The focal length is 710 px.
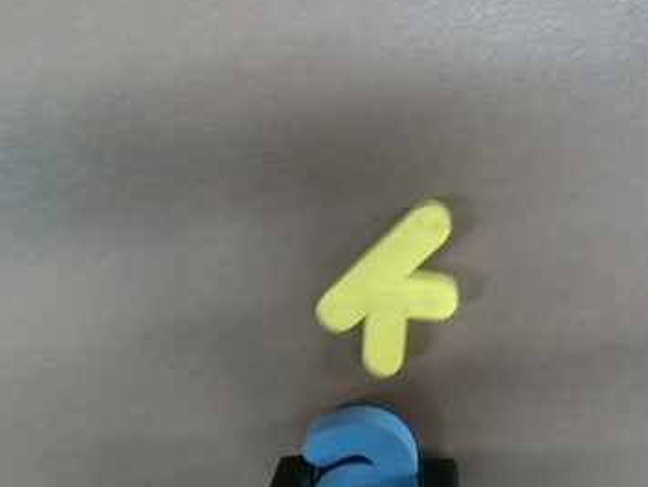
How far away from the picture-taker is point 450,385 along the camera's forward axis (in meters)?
0.153

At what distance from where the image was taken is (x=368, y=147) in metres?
0.144

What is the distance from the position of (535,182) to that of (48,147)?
100 mm

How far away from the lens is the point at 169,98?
147 millimetres

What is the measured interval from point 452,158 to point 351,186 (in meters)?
0.021

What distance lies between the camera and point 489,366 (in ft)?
0.494

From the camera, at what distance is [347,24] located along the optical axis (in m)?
0.139

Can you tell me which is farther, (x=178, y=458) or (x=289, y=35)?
(x=178, y=458)

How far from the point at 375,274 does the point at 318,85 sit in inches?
1.55

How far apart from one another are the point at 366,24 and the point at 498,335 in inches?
2.73

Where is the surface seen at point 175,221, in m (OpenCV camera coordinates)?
(-0.030, -0.005, 0.153)

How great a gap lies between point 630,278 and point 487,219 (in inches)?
1.29

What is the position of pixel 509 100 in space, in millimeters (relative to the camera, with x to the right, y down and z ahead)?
(37, -28, 138)

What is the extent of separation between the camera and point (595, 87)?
0.135 meters

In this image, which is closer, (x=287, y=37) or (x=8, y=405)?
(x=287, y=37)

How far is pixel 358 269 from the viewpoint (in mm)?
142

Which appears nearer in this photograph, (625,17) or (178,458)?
(625,17)

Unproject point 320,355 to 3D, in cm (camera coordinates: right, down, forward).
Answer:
(0.0, 2.4, 15.5)

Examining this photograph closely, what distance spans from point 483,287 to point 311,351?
40 mm

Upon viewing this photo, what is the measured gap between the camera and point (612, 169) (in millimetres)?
138

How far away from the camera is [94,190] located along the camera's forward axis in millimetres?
154
